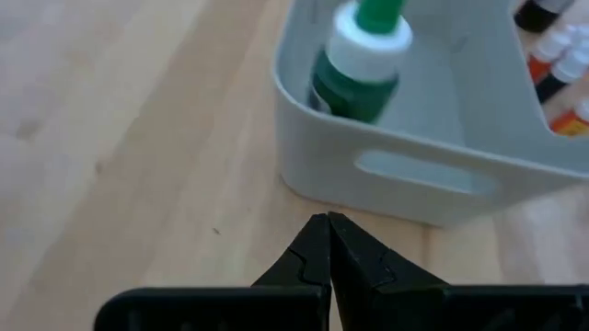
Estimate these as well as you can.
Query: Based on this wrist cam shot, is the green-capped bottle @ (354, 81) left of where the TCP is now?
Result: no
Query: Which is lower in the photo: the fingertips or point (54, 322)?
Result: point (54, 322)
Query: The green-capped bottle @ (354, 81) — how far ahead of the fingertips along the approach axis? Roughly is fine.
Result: around 0.02 metres
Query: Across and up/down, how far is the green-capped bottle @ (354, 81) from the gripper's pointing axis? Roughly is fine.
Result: right 0.01 metres and up 0.05 metres
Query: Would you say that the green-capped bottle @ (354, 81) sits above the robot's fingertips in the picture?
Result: yes
